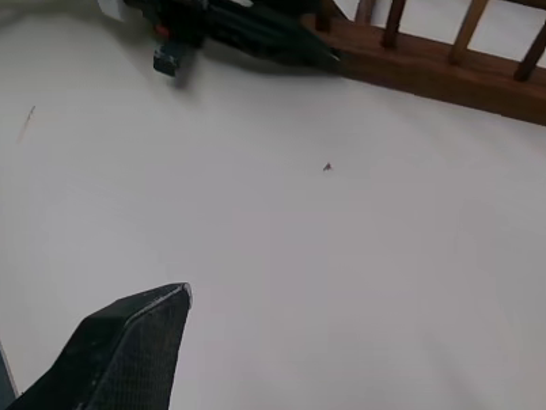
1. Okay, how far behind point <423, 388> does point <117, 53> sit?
9.6 centimetres
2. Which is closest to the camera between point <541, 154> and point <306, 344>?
point <306, 344>
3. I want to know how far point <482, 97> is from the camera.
28.9 centimetres
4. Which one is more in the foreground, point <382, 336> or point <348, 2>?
point <382, 336>
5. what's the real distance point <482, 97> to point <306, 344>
17.1 centimetres
